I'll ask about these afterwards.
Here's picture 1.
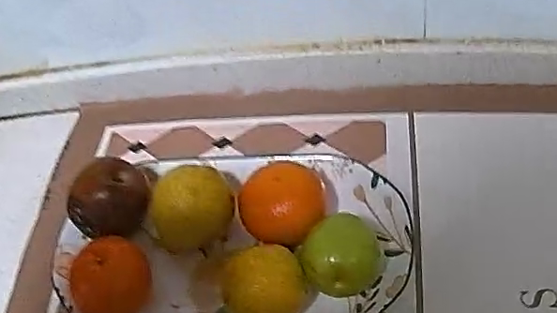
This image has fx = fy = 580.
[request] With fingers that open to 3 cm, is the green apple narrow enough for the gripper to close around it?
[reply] No.
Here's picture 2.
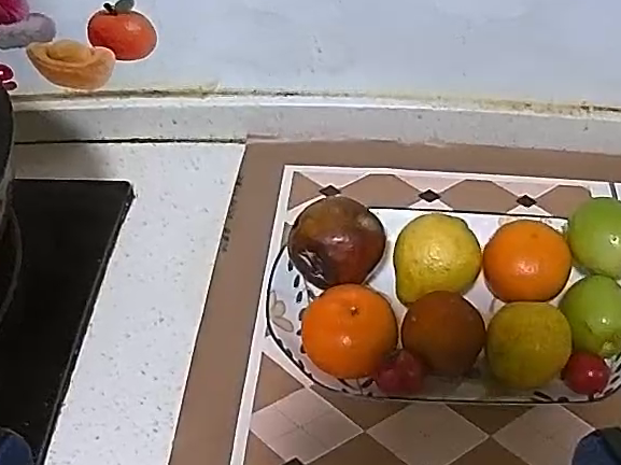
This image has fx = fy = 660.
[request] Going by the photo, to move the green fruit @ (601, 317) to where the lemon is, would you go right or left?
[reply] Left.
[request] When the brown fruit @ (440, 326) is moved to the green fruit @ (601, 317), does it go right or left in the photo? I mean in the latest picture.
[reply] Right.
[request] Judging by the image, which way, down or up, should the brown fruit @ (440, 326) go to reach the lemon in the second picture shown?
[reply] Up.
